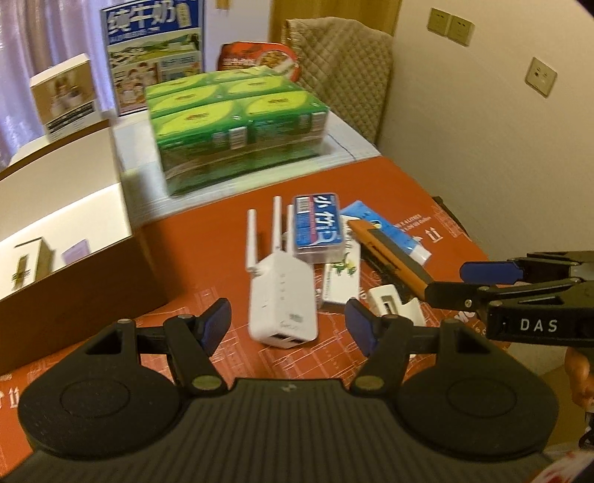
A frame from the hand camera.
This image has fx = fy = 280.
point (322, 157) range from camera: 47.2 cm
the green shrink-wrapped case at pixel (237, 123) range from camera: 35.2 cm
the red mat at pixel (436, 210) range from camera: 41.8 cm
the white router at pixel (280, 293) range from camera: 24.6 cm
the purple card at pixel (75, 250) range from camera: 29.6 cm
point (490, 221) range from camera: 76.1 cm
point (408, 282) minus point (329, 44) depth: -37.0 cm
